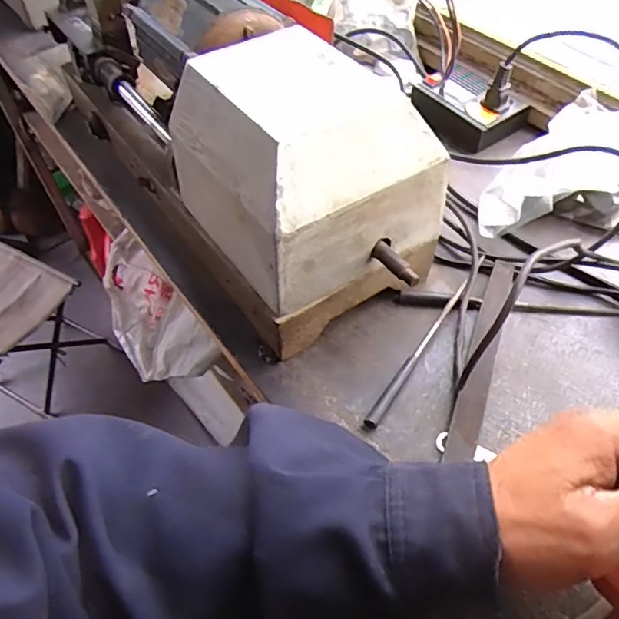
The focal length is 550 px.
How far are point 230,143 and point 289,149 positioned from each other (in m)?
0.048

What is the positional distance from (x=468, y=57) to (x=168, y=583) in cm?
55.4

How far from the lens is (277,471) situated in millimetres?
247

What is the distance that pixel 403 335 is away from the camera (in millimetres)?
405

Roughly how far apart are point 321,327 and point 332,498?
16.7 cm

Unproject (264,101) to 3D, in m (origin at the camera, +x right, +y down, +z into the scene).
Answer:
(-0.027, -0.126, 0.336)

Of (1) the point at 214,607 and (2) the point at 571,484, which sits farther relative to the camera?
(1) the point at 214,607

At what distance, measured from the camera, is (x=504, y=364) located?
1.283 feet

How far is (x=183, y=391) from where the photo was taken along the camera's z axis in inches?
47.75

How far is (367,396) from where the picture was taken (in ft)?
1.241

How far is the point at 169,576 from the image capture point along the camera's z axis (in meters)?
0.248

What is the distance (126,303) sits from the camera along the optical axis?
2.533 feet

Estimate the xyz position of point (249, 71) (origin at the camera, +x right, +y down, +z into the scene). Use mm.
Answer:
(-39, -155, 363)

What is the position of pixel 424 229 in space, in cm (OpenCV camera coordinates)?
(8.2, -5.7, 39.2)

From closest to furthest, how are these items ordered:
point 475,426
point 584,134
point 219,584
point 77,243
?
point 219,584 → point 475,426 → point 584,134 → point 77,243

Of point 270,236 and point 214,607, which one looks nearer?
point 214,607

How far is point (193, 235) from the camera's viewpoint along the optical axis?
434 mm

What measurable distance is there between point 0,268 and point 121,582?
1.109 meters

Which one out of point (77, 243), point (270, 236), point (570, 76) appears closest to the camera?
point (270, 236)

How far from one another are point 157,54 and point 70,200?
117.0 centimetres

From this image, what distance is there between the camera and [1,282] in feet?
3.788

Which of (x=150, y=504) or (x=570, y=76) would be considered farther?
(x=570, y=76)

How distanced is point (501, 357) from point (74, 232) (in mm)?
1307
